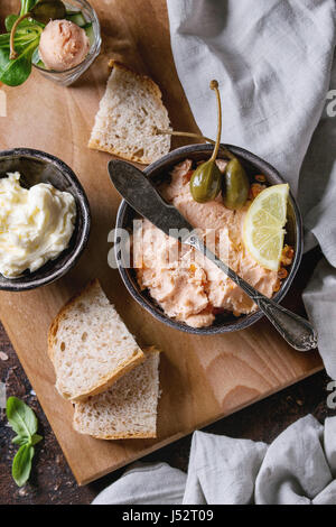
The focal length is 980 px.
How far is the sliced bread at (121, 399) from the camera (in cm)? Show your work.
Edges: (152, 346), (152, 438)
True span across the view ≈ 6.4 cm
Apparent span = 438 − 346 = 92 px
Distance from the camera = focal length × true span / apparent span = 980 × 6.4 / 92 = 68.2 cm
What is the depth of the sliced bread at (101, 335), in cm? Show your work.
Edges: (56, 388), (134, 336)
True span across the view ≈ 6.5 cm
Apparent span = √((134 − 56)² + (388 − 336)²) = 94 px
Distance from the camera = focal length × true span / apparent span = 980 × 6.5 / 94 = 67.8 cm
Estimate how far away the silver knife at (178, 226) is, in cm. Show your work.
Edges: (108, 163), (315, 349)
True span across the view ≈ 18.1 cm
Apparent span = √((315 − 108)² + (349 − 163)²) = 278 px
Distance from the camera = focal length × true span / apparent span = 980 × 18.1 / 278 = 63.8 cm
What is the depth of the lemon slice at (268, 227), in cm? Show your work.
Edges: (278, 184), (266, 269)
True span across the view ≈ 5.5 cm
Apparent span = √((278 − 266)² + (269 − 184)²) = 86 px
Distance from the camera = focal length × true span / apparent span = 980 × 5.5 / 86 = 62.7 cm
